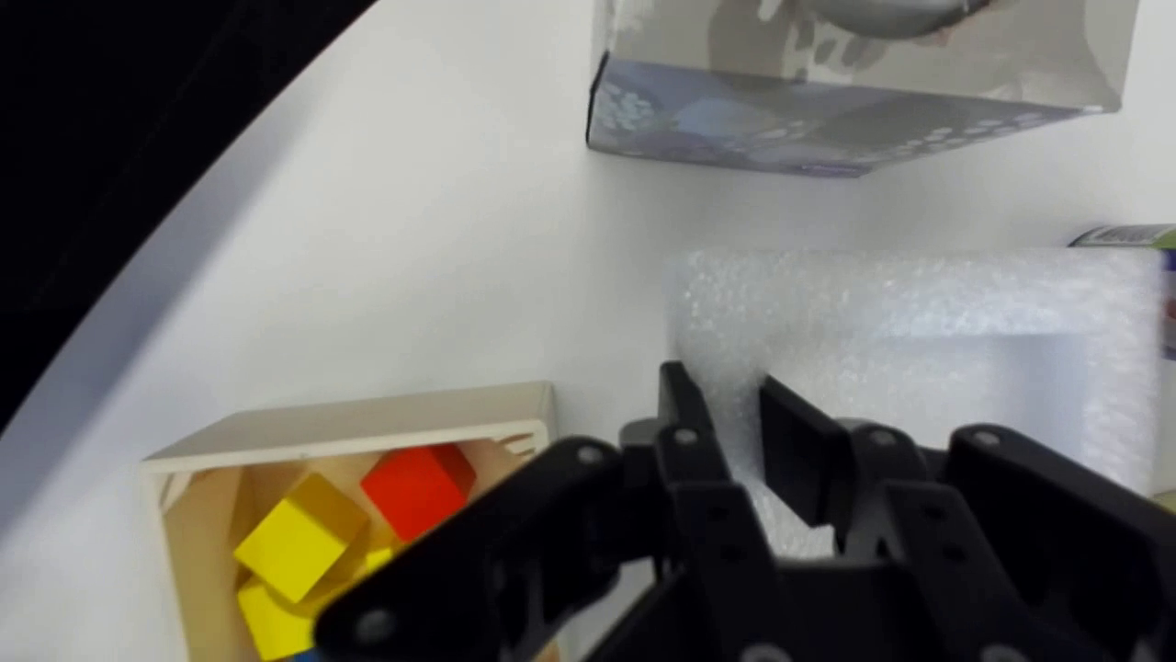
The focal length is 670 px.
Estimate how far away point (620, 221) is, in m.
0.266
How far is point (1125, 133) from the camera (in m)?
0.269
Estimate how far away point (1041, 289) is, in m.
0.167
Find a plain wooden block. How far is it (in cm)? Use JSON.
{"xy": [316, 520], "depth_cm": 24.6}
